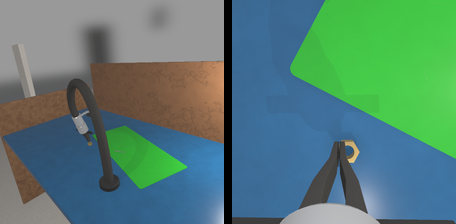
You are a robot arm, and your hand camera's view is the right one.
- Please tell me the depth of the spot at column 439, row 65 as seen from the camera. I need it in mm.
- 179 mm
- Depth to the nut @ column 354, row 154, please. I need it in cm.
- 16.4 cm
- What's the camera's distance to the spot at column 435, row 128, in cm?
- 17.7 cm
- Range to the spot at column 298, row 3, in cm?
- 18.2 cm
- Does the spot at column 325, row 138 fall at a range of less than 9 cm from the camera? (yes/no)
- No
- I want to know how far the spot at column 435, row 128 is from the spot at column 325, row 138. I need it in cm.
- 14.7 cm
